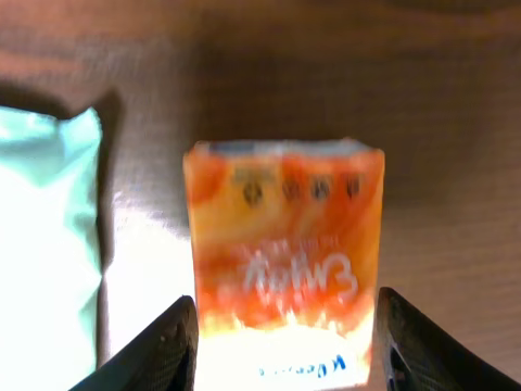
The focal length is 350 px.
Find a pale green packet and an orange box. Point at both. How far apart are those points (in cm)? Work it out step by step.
Pale green packet: at (17, 269), depth ~ 9.3 cm
Orange box: at (286, 196), depth ~ 8.5 cm
Gap in the image plane ~ 7.4 cm
Depth gap = 9.3 - 8.5 = 0.8 cm
Total distance = sqrt(gap in the image plane**2 + depth gap**2) = sqrt(7.4**2 + 0.8**2) = 7.4 cm
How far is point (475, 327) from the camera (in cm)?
14.6
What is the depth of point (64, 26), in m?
0.10
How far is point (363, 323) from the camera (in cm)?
9.7
